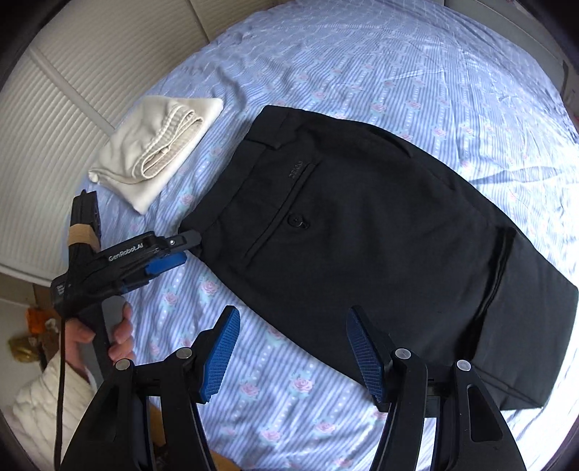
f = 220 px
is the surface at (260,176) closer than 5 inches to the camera no
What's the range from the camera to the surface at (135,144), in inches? 12.2 inches
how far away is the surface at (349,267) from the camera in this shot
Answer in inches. 9.3 inches
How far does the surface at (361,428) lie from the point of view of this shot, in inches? 8.3 inches
